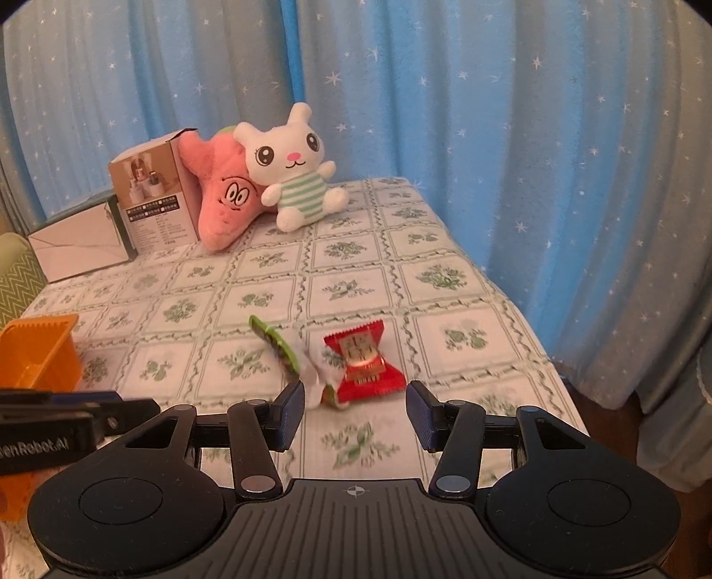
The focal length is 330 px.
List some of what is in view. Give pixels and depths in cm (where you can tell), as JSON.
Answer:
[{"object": "orange tray", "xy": [38, 356]}, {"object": "green snack packet", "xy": [278, 345], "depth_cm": 26.8}]

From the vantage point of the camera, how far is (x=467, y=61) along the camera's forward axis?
1.631 feet

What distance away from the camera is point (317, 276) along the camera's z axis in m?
0.383

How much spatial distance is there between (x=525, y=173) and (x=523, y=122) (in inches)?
4.43

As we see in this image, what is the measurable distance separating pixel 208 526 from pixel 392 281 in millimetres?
328

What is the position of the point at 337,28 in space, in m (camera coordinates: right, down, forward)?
(-0.032, -0.514, 0.450)

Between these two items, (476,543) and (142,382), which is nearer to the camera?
(476,543)

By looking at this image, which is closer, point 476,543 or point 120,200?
point 476,543

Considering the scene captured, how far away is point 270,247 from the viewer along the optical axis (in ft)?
1.504

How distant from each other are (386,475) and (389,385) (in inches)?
2.70

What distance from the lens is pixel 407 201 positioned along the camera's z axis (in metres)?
0.531

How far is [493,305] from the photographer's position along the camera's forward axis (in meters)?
0.314

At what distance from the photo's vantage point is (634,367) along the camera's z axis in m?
0.780

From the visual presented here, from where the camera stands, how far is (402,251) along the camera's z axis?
15.87 inches

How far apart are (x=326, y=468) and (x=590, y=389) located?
45.17 inches

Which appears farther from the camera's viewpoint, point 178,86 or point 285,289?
point 178,86

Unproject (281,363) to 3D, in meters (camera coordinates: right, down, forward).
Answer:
(-0.066, 0.049, 0.290)

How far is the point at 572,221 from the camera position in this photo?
65.5cm
